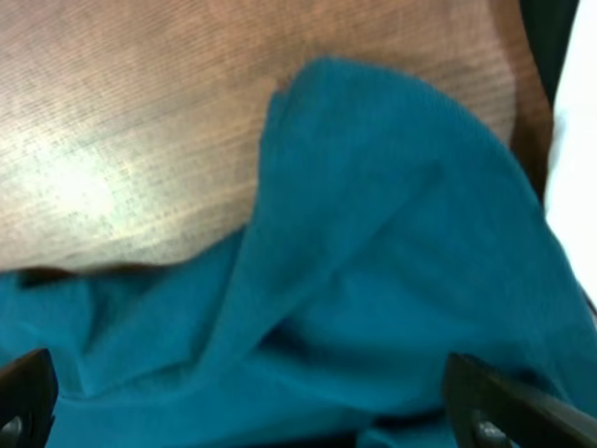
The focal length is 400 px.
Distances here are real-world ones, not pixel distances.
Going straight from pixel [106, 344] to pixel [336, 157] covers 129 mm.
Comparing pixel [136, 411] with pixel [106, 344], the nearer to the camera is pixel [106, 344].
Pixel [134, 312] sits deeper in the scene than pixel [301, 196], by 30 mm.
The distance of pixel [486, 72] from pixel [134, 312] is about 166 mm.
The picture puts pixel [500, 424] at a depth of 79 mm.
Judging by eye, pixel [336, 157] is 136 mm from the camera.
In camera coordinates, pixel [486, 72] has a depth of 147 mm.
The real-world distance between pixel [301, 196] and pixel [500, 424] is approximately 85 mm.
